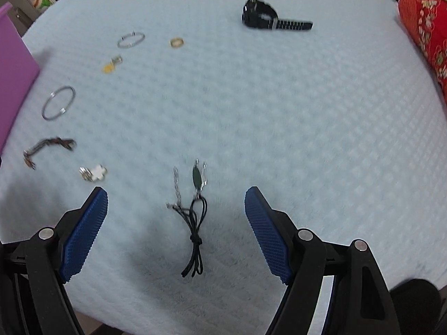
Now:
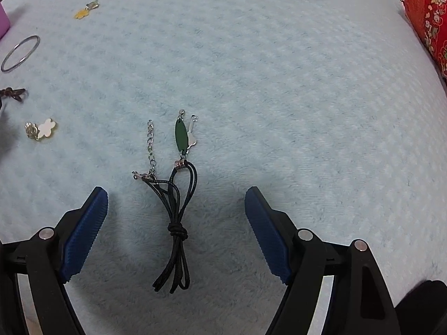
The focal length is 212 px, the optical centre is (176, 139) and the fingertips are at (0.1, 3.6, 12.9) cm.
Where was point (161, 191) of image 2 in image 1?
[185, 214]
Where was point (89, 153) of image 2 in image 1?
[134, 190]
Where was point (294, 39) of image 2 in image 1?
[284, 86]
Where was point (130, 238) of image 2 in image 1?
[165, 246]
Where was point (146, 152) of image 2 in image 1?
[174, 189]
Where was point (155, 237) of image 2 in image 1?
[182, 244]
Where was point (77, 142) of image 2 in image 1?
[124, 183]
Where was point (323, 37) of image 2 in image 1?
[310, 78]
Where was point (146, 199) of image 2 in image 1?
[176, 220]
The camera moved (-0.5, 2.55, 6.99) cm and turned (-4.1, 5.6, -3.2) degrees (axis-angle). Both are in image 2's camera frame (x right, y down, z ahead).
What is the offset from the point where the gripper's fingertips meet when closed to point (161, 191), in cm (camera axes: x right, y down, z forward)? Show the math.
Match in image 1: (185, 214)
Lens distortion: small
Corrected for the turn = (185, 214) rotated by (4.1, -5.6, 3.2) degrees = (161, 197)
Parallax in y = 197 − 191 = 6 px, too small to triangulate
Depth ≈ 12.5 cm
Right of the camera = (x − centre x) × depth ÷ focal length = (161 − 176) × 12.5 ÷ 212 = -0.9 cm
Down from the camera = (y − centre y) × depth ÷ focal length = (191 − 139) × 12.5 ÷ 212 = 3.1 cm
From the fingertips = (right, down, depth) − fingertips = (-0.9, 3.1, 12.5) − (0.1, 3.6, 12.9) = (-1.0, -0.5, -0.4) cm
Between the fingers? yes
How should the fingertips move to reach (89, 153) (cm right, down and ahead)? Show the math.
Match in image 1: (134, 190)
Lens distortion: too large to triangulate
Depth ≈ 14.3 cm
Right of the camera ≈ -6.2 cm
Down from the camera ≈ 1.0 cm
From the fingertips = (right, down, depth) − fingertips = (-6.2, 1.0, 14.3) − (0.1, 3.6, 12.9) = (-6.3, -2.6, 1.4) cm
Between the fingers? no
